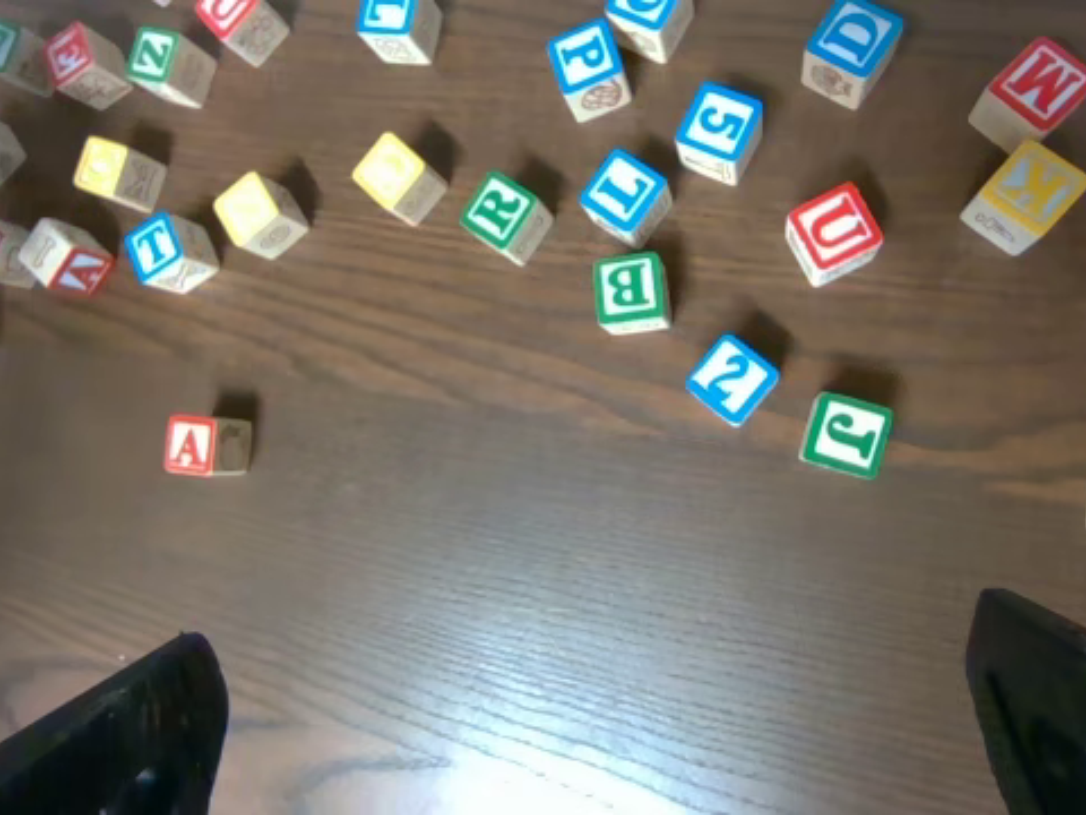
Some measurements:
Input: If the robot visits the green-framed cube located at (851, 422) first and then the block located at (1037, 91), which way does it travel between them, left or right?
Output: right
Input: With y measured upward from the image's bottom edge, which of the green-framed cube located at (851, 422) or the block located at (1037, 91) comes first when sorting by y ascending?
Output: the green-framed cube
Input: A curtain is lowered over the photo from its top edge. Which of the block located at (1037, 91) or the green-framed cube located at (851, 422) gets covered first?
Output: the block
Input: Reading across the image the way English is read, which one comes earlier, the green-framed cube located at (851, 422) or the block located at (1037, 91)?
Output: the green-framed cube
